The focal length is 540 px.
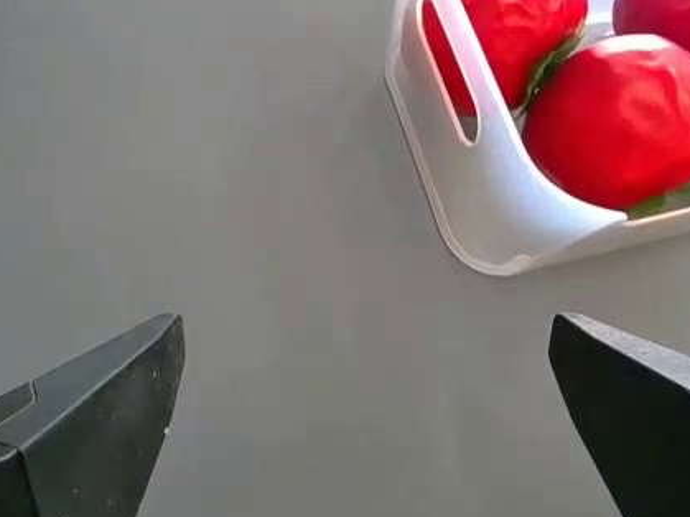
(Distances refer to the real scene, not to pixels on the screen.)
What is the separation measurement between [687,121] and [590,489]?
0.134 meters

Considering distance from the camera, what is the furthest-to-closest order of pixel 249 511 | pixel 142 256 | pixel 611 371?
pixel 142 256 > pixel 249 511 > pixel 611 371

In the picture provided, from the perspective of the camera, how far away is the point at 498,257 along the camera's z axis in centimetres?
20.8

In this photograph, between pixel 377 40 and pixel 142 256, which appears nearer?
pixel 142 256

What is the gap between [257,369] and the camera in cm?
19.5

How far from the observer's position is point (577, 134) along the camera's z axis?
184 millimetres

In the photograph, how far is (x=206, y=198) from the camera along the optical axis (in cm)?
21.6

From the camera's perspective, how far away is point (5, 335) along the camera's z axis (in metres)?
0.186

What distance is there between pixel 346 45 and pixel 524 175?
0.456 ft

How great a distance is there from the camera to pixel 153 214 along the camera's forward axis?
210 millimetres

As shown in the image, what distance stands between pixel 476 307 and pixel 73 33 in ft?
0.696

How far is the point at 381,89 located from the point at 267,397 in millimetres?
147

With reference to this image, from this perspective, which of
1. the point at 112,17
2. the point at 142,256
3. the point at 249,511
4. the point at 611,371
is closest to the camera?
the point at 611,371

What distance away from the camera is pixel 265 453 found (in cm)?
18.6

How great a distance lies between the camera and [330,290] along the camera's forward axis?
0.210 metres

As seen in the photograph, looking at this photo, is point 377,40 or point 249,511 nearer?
point 249,511

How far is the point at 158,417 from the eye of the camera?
3.66 inches

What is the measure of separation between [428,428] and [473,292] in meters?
0.057

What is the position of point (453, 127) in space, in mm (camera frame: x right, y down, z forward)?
(38, -45, 186)

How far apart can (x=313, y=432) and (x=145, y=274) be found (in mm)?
86

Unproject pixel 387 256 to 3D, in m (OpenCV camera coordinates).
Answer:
(0.017, -0.001, 0.219)

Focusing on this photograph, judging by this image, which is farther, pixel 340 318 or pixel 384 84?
pixel 384 84

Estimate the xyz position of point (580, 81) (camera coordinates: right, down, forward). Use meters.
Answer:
(0.080, -0.061, 0.184)
